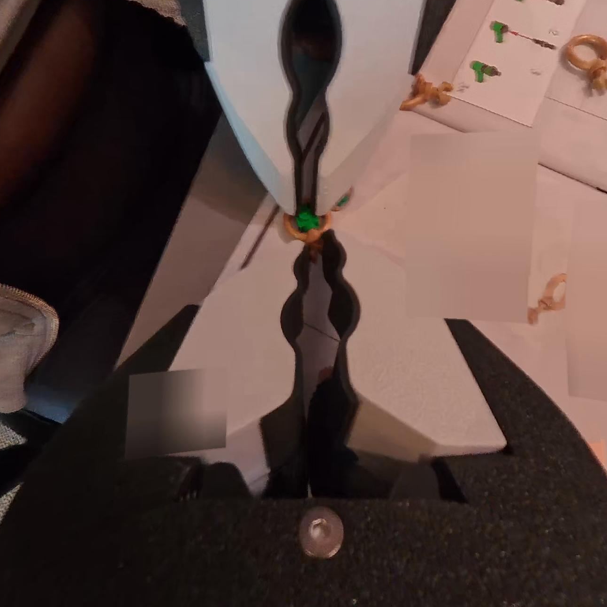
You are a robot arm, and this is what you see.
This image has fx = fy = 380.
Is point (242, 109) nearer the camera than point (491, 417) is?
no

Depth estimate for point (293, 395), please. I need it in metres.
As far as I can tell, point (293, 395) is 0.074 metres from the camera.

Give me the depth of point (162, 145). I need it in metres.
From where the picture was taken, point (162, 145) is about 0.260 metres away.

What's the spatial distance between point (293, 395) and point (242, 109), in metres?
The 3D distance between point (293, 395) and point (242, 109) comes to 0.090 metres.

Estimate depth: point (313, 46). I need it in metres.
In this image, the depth of point (313, 46) is roughly 0.144 metres.

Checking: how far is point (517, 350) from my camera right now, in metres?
Point (517, 350) is at a depth of 0.134 metres.

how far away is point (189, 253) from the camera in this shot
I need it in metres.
In camera coordinates, point (189, 253) has a depth of 0.151 metres.

